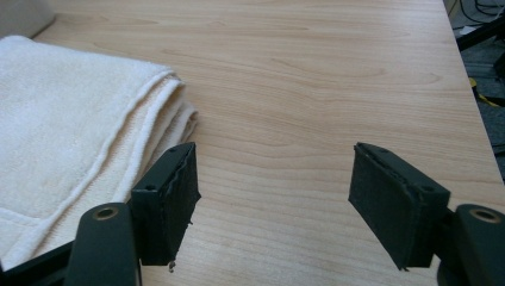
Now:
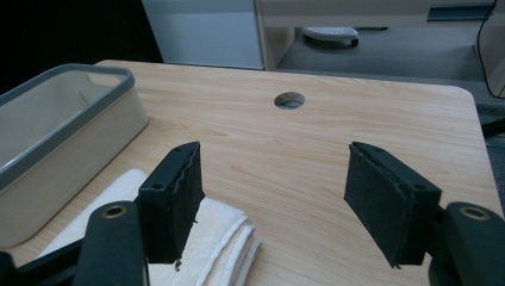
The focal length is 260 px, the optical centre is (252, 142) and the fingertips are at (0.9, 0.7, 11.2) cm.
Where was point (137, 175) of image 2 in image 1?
[21, 41]
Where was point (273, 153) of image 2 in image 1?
[214, 33]
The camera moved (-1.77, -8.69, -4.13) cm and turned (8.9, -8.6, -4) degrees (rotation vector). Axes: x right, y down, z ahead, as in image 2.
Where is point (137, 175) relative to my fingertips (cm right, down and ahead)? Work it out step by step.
Same point in image 1: (21, 41)
Lens distortion: small
Corrected for the turn = (21, 41) rotated by (-8.9, 8.6, 4) degrees = (96, 81)
Shift in y = 81 - 175 = -94 px
Pixels from centre = 81 - 142 = -61 px
Depth = (focal length * move down - pixels from centre * move ahead) / shift = (260 * (-8.69) - (-61) * (-4.13)) / (-94) = (-2259.4 - 251.93) / (-94) = -2511.33 / (-94) = 26.7 cm
Right of the camera = (x - centre x) * depth / focal length = (137 - 252) * 26.7 / 260 = -11.8 cm
Down from the camera = (y - centre y) * depth / focal length = (175 - 142) * 26.7 / 260 = 3.4 cm
From the fingertips = (right, down, depth) - fingertips = (-11.8, 3.4, 26.7) - (0.9, 0.7, 11.2) = (-12.7, 2.7, 15.5) cm
Between the fingers? no
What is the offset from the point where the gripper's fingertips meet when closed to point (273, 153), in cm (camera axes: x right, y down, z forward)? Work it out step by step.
Same point in image 1: (214, 33)
Lens distortion: small
Corrected for the turn = (214, 33) rotated by (-8.9, 8.6, 4) degrees = (260, 78)
Shift in y = 78 - 153 = -75 px
Pixels from centre = 78 - 142 = -64 px
Depth = (focal length * move down - pixels from centre * move ahead) / shift = (260 * (-8.69) - (-64) * (-4.13)) / (-75) = (-2259.4 - 264.32) / (-75) = -2523.72 / (-75) = 33.6 cm
Right of the camera = (x - centre x) * depth / focal length = (273 - 252) * 33.6 / 260 = 2.7 cm
Down from the camera = (y - centre y) * depth / focal length = (153 - 142) * 33.6 / 260 = 1.4 cm
From the fingertips = (right, down, depth) - fingertips = (2.7, 1.4, 33.6) - (0.9, 0.7, 11.2) = (1.8, 0.7, 22.4) cm
Between the fingers? no
